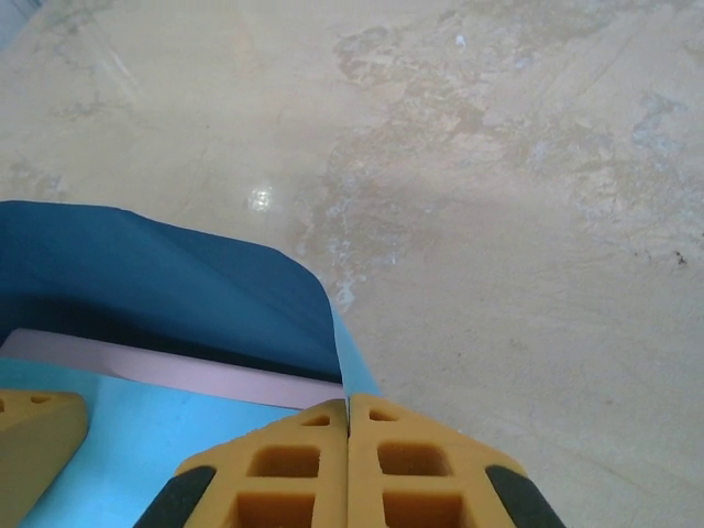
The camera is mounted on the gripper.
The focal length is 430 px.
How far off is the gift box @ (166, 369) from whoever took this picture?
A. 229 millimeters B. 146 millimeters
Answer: B
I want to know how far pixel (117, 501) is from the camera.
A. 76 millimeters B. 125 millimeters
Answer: B
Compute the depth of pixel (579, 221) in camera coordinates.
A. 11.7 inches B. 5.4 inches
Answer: A
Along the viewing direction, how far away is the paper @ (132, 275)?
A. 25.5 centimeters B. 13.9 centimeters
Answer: B
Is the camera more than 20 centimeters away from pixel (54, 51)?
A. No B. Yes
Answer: B
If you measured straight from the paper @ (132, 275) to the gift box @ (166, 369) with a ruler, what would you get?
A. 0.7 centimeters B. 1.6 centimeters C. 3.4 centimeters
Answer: C
